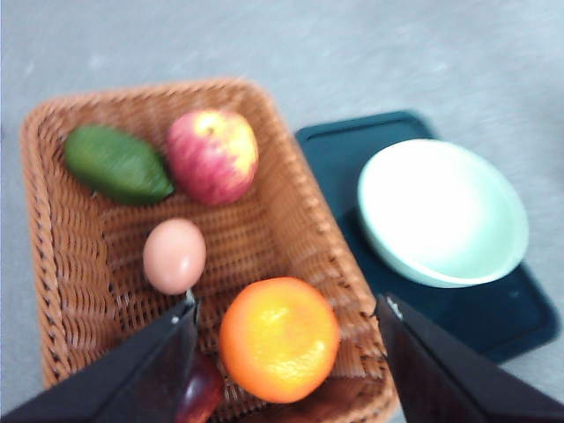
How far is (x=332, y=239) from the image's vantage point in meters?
0.297

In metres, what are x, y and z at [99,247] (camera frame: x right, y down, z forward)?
(-0.149, 0.028, 0.309)

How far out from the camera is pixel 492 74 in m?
0.541

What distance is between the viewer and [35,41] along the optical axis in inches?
16.97

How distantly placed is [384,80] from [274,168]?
0.771 ft

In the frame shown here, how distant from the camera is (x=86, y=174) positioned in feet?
0.987

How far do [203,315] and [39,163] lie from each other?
160 mm

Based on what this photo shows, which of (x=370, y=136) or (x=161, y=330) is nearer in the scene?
(x=161, y=330)

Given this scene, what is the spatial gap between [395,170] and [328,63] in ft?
0.637

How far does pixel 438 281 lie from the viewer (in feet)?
1.020

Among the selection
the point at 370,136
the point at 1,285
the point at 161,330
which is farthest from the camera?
the point at 370,136

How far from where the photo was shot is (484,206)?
37.6 centimetres

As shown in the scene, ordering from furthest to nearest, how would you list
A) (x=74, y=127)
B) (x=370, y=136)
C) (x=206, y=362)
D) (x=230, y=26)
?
(x=230, y=26)
(x=370, y=136)
(x=74, y=127)
(x=206, y=362)

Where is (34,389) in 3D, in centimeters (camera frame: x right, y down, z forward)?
(-17.4, 12.0, 26.9)

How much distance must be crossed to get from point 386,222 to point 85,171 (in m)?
0.261

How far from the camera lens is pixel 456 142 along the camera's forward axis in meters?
0.463

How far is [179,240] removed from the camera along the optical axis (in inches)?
11.39

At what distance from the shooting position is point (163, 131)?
1.184 ft

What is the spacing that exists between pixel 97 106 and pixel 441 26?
0.486 meters

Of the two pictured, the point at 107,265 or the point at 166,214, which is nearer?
the point at 107,265

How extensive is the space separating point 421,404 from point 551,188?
445 millimetres

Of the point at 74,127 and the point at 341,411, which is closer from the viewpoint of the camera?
the point at 341,411

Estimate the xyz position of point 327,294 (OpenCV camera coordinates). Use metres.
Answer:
(0.025, 0.062, 0.296)
